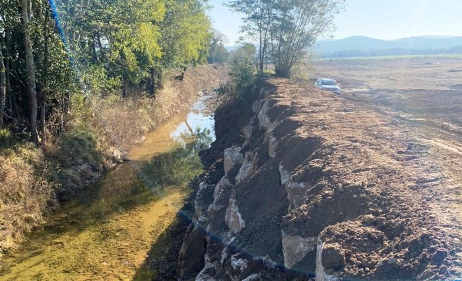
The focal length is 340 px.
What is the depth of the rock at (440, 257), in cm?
385.9
